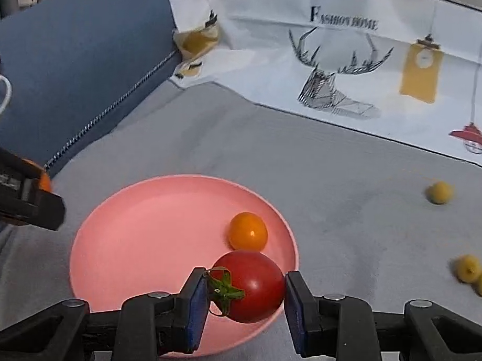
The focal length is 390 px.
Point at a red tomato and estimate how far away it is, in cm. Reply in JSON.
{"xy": [252, 274], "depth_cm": 13.3}
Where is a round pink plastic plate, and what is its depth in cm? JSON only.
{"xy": [142, 241], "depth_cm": 36.2}
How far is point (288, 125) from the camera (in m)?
0.531
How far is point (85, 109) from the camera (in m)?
0.442
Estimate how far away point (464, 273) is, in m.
0.337
